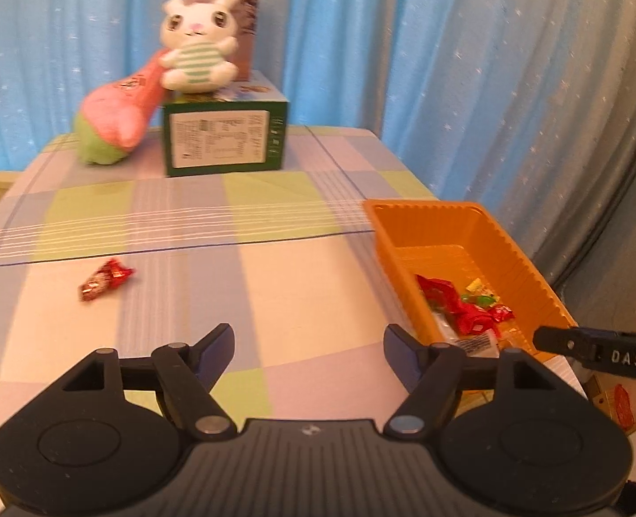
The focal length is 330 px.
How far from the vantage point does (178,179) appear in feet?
1.650

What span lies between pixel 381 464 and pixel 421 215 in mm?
439

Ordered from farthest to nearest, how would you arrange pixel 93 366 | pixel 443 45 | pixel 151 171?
pixel 443 45 > pixel 151 171 > pixel 93 366

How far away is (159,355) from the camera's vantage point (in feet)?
0.290

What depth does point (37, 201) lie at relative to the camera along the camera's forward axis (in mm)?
401

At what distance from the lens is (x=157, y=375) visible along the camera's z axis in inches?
3.21

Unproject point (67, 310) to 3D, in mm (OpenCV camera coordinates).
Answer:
(-282, 61, 293)

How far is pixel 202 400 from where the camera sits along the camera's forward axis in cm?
6.9

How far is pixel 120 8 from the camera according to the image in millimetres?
547

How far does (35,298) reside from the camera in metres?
0.288

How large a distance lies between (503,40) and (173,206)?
3.020 feet

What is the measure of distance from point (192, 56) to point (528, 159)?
40.88 inches

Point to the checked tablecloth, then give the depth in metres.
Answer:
[274,288], 0.382 metres

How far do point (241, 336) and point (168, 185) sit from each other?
304 mm

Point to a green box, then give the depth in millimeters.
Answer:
(225,140), 500 millimeters

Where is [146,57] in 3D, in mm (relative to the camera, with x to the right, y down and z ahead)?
(-465, -543, 688)

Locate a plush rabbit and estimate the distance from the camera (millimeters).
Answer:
[199,44], 412 millimeters

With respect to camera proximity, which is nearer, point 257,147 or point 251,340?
point 251,340

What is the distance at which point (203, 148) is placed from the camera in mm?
495
